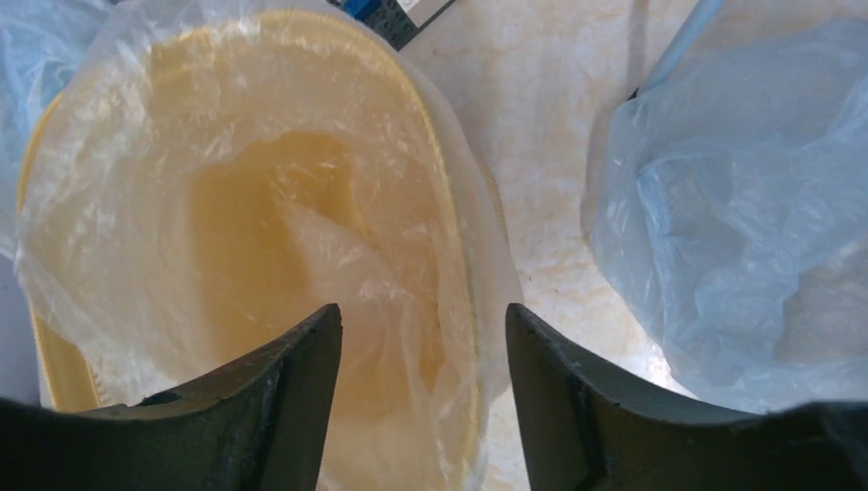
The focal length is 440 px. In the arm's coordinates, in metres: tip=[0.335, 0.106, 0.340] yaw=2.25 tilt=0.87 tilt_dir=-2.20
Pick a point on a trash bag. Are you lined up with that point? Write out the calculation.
Trash bag: pixel (731, 230)
Spot straight below the gripper: (519, 257)
Gap right in the image ~ 0.156 m
Gap up in the image ~ 0.028 m
Image right, in the arm's axes = (cos(yaw), sin(yaw)) = (cos(2.25), sin(2.25)) = (-0.628, 0.778)
Image up, in the arm's axes = (-sin(yaw), cos(yaw)) = (-0.778, -0.628)
Move = gap right * image right + gap up * image up = 0.156 * (-0.628, 0.778) + 0.028 * (-0.778, -0.628) = (-0.120, 0.104) m
Target = tip + move = (0.335, 0.106) + (-0.120, 0.104) = (0.215, 0.210) m
Distance to move = sqrt((-0.120)**2 + 0.104**2) = 0.159 m
Lined up (within 0.02 m)? 0.159 >= 0.02, so no
